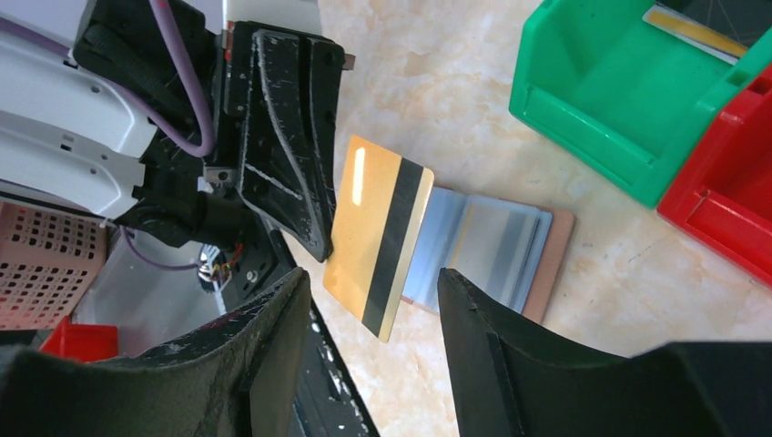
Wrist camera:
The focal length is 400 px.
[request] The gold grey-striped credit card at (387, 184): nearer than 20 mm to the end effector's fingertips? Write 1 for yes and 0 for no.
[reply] 0
